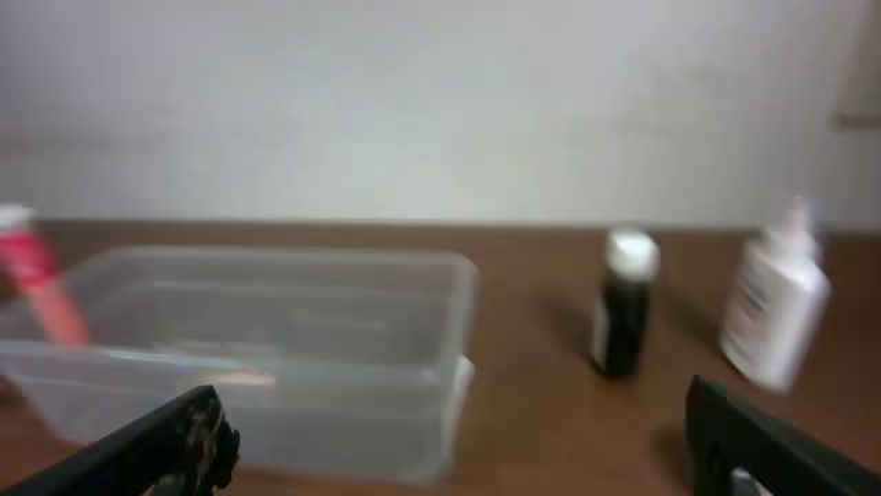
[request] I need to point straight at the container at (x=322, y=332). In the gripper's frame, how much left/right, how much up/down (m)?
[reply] Left: 0.099 metres, down: 0.155 metres.
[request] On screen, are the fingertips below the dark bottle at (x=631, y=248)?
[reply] Yes.
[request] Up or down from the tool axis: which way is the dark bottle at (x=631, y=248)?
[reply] Down.
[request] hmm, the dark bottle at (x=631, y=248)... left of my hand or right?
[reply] Right.
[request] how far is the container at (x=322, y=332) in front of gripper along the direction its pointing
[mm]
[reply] 245 millimetres.
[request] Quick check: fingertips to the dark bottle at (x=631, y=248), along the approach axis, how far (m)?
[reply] 0.208 metres.
